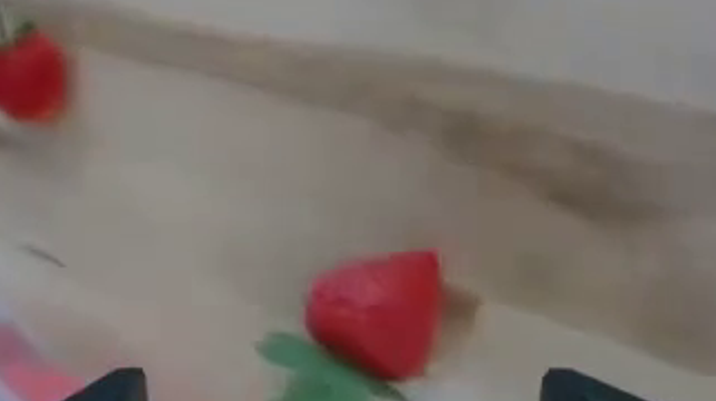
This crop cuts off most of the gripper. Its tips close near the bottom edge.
Measured along the approach axis, the fingertips are short of the loose strawberry near [380, 310] by 6 cm.
The lateral move that lines the hand up with the loose strawberry near [380, 310] is 1 cm right.
